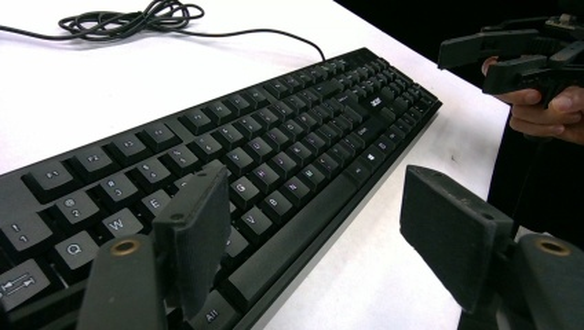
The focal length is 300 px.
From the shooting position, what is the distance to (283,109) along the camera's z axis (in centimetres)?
23.7

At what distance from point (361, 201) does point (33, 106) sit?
9.07 inches

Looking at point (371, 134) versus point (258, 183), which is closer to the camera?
point (258, 183)

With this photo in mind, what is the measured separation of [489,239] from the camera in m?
0.066

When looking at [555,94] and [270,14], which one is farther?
[270,14]

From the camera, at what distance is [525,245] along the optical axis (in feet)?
0.200

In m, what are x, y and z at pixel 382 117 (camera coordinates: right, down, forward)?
(0.088, -0.047, 0.294)

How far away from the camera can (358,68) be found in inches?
13.54

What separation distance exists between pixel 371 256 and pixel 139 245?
0.542 feet

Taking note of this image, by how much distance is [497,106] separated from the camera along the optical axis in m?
0.483

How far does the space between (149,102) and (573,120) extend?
364mm

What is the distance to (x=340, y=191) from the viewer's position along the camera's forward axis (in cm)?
20.3

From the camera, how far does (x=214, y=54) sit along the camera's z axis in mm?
301

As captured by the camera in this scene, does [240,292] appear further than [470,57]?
No

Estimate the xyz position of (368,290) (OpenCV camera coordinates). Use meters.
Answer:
(0.046, 0.076, 0.181)

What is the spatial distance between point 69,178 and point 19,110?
8.4 centimetres

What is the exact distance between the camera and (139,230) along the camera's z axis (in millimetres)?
137

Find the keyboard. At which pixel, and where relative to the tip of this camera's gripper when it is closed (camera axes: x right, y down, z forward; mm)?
[276, 145], offset (-21, -21, 96)
